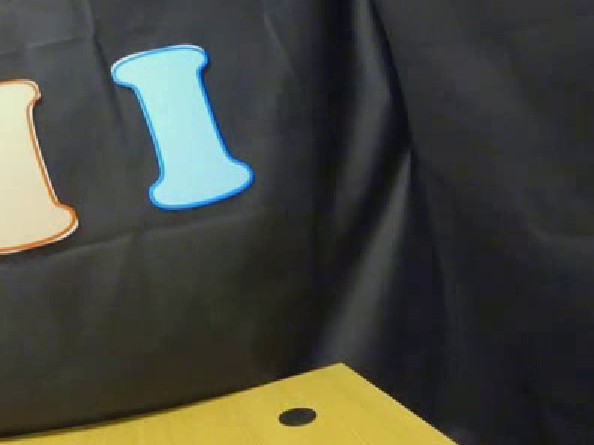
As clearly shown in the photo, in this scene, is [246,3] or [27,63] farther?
[246,3]

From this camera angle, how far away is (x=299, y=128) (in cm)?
82.1

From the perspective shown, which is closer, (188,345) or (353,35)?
(188,345)

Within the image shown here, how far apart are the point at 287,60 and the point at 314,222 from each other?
1.077ft

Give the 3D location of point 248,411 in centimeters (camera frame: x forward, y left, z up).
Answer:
(69.7, 6.0, -33.0)

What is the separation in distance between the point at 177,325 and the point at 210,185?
25.9cm

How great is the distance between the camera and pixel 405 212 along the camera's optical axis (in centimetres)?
92.2

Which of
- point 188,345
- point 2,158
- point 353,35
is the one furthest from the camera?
point 353,35

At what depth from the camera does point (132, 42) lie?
0.734 meters

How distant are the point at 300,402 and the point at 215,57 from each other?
0.655m

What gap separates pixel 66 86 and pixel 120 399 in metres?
0.593

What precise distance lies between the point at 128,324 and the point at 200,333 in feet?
0.389

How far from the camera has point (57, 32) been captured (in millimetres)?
685

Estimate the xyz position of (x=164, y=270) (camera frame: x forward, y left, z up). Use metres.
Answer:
(0.713, 0.204, -0.084)

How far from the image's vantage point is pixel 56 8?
27.07 inches

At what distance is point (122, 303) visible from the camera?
0.685 m

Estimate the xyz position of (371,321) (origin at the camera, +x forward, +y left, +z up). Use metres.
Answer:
(0.883, -0.147, -0.199)

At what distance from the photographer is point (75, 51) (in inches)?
27.33

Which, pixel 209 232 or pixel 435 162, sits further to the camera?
pixel 435 162

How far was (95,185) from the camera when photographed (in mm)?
684

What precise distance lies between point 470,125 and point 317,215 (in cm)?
35.4

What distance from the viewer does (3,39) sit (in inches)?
25.39

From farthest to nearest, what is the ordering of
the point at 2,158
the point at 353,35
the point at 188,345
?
1. the point at 353,35
2. the point at 188,345
3. the point at 2,158
